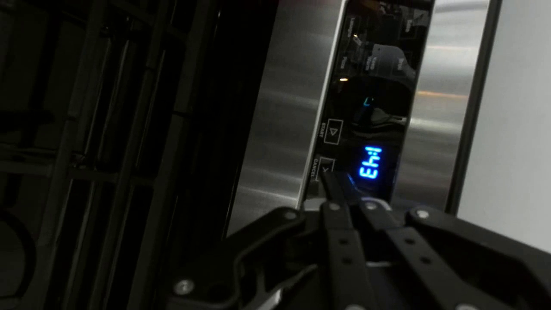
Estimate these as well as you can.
> does the blue display at pixel [370, 162] sit further than 9 centimetres away from the lens
(yes/no)
Yes.
> Is point [182, 99] at a shallower depth than point [230, 242]? (yes/no)
No.
> depth of point [185, 94]
Report lengths in cm. Round it.
32 centimetres.
> Point [199, 41] vs point [329, 103]: is the first one farther from the camera? (yes/no)
Yes.
